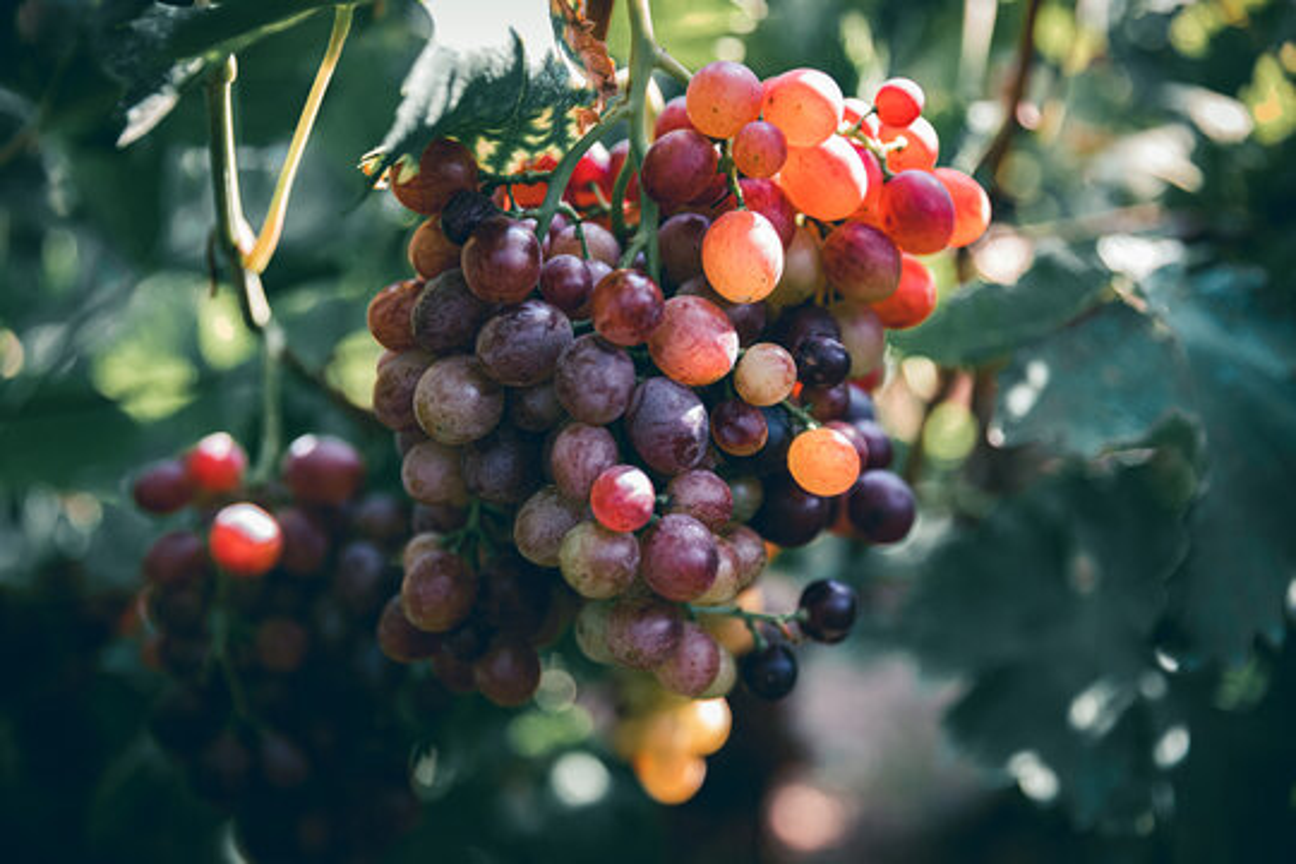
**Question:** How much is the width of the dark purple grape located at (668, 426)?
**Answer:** The dark purple grape located at (668, 426): about 0.6in.

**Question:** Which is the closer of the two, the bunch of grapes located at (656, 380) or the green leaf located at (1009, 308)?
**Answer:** The bunch of grapes, it seems.

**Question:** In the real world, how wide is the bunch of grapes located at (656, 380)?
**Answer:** Just about 5.2in.

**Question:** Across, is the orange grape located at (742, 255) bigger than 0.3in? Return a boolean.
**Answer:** True

